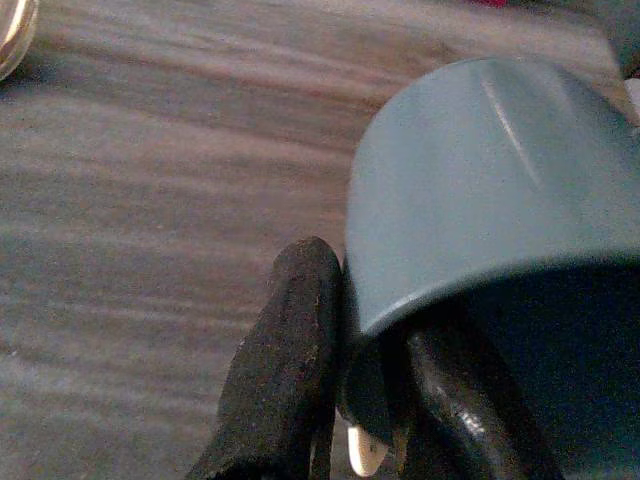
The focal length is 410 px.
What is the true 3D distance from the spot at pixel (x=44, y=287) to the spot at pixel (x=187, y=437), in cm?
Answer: 6.7 centimetres
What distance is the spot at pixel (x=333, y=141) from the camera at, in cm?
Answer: 18.8 centimetres
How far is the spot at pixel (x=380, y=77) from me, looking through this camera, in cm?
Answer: 22.5 centimetres
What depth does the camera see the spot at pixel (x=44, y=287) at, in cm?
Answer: 12.8 centimetres
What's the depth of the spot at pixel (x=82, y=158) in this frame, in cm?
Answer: 16.0 centimetres
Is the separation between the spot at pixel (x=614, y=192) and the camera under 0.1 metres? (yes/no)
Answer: Yes
